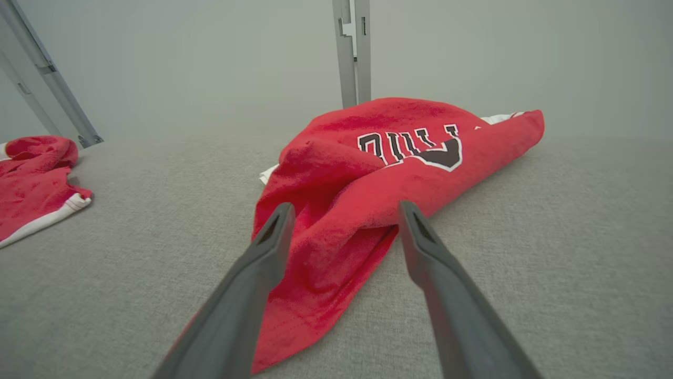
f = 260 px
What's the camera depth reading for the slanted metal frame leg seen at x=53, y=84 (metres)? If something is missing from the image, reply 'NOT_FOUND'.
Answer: I'd estimate 0.847 m.
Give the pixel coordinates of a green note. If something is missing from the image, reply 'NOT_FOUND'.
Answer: NOT_FOUND
